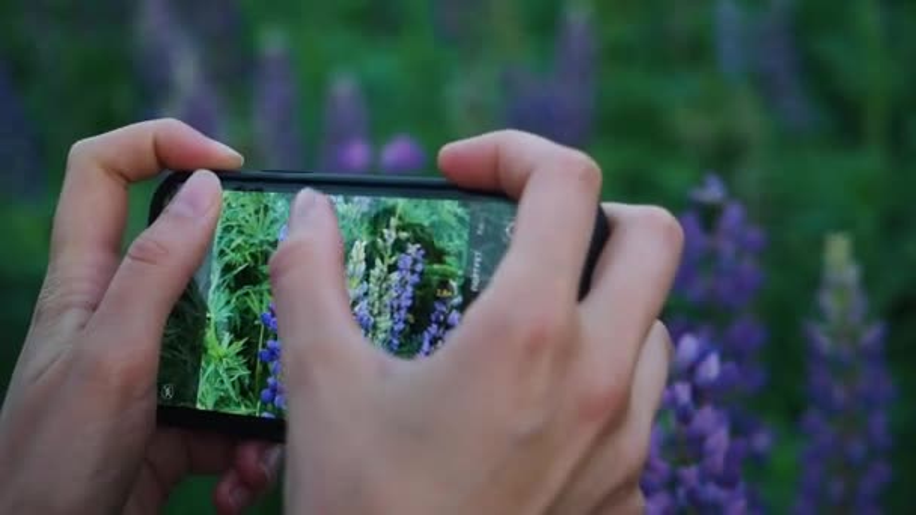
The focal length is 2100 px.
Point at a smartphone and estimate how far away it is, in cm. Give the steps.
Pixel: (384, 283)
Endpoints: (163, 351), (597, 207)
Size in the image = √((597 − 163)² + (351 − 207)²) = 457 px
Actual size ≈ 13.8 cm
Distance = focal length × actual size ÷ size in the image = 2100 × 13.8 ÷ 457 = 63.4 cm
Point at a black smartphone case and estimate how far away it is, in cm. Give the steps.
Pixel: (329, 184)
Endpoints: (157, 410), (600, 207)
Size in the image = √((600 − 157)² + (410 − 207)²) = 487 px
Actual size ≈ 15.0 cm
Distance = focal length × actual size ÷ size in the image = 2100 × 15.0 ÷ 487 = 64.7 cm
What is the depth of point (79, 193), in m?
0.645
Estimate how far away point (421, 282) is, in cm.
62.1
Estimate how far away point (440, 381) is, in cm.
51.0
